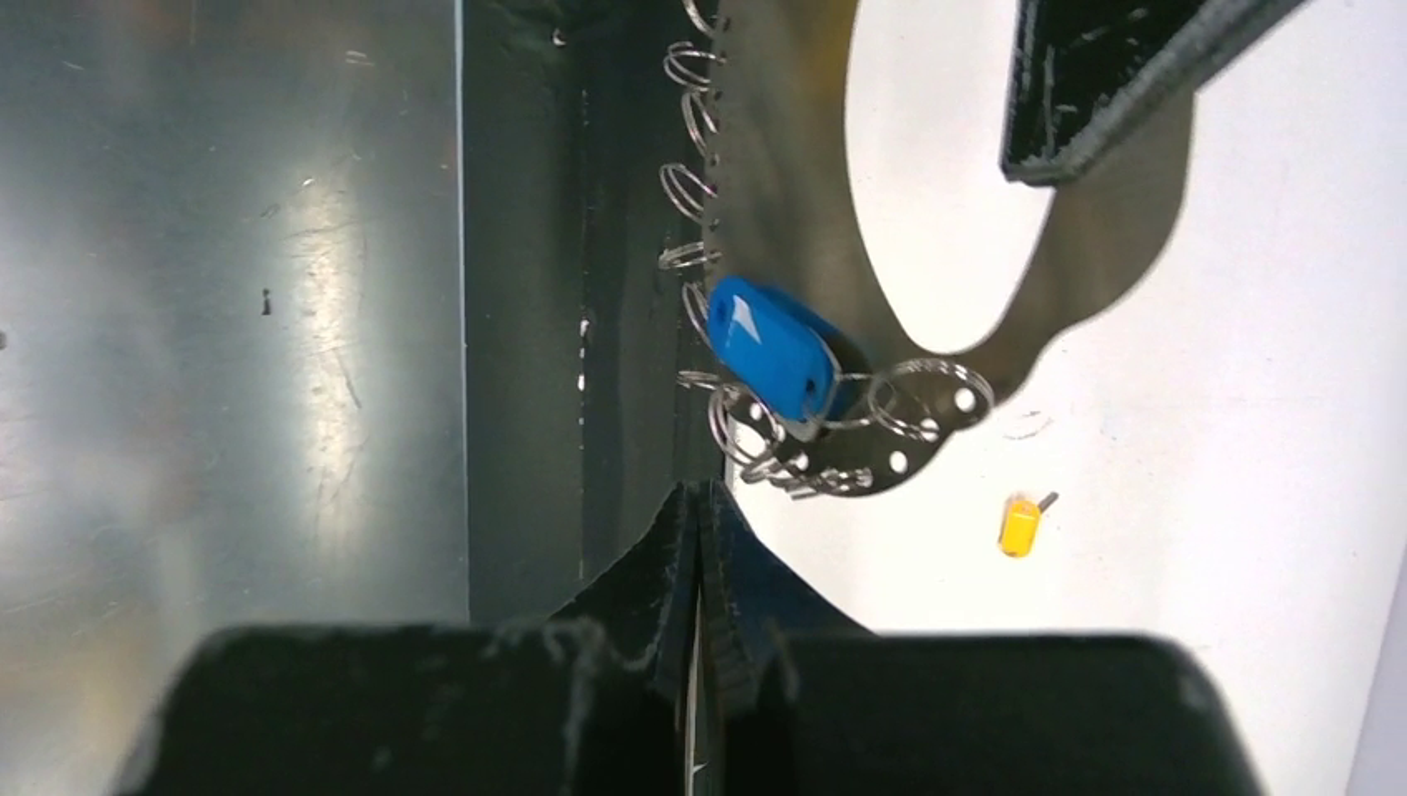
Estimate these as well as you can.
Input: With the gripper camera fixed, should the metal plate at pixel (233, 332) be shifted right or left to centre it horizontally?
1) right
2) left
Output: 1
Input: Does the blue-headed key measure more than 0.9 centimeters in width?
1) Yes
2) No
Output: 1
Input: For the metal plate at pixel (233, 332), the stationary target, which direction must the blue-headed key be moved horizontally in the image?
1) left
2) right
Output: 1
Input: The metal plate at pixel (233, 332) is the target. Does the blue-headed key need to go farther from the camera or closer to it to reach it? Pick one.
1) closer
2) farther
Output: 2
